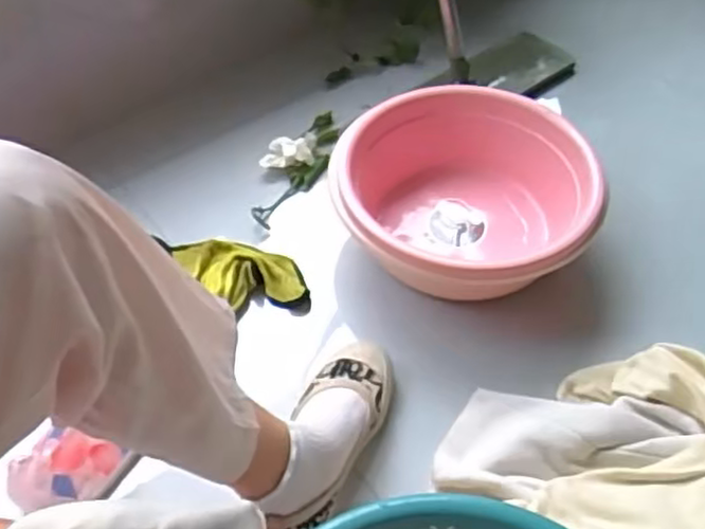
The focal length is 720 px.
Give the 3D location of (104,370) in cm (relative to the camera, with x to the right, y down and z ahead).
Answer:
(-15.5, 6.6, 45.1)

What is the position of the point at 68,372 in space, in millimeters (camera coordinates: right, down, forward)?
(-178, 68, 452)

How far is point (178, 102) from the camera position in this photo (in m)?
1.232

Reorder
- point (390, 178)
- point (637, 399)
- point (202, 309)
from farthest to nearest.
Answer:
point (390, 178)
point (637, 399)
point (202, 309)

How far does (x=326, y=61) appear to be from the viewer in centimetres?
119.3

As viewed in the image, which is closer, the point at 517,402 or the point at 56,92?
the point at 517,402

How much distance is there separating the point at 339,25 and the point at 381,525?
923 mm

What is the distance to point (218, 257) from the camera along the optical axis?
3.047 ft

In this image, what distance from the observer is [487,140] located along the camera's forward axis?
961 millimetres

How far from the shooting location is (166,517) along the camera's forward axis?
11.26 inches

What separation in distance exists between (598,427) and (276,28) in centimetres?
91.7

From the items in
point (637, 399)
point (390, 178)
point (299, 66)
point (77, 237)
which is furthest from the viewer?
point (299, 66)

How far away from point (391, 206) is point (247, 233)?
0.658 ft

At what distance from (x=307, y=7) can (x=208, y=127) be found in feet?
1.002

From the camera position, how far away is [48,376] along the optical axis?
1.309 feet

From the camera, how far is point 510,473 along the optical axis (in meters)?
0.734

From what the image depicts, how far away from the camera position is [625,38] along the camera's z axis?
1282mm

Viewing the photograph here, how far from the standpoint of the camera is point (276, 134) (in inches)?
41.32

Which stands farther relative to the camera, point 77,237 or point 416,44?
point 416,44

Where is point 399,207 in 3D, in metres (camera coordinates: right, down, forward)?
(0.065, -0.079, 1.004)

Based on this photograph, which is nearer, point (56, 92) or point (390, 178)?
point (390, 178)

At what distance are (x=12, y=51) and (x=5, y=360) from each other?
1058 millimetres

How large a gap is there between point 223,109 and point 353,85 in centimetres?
21.8
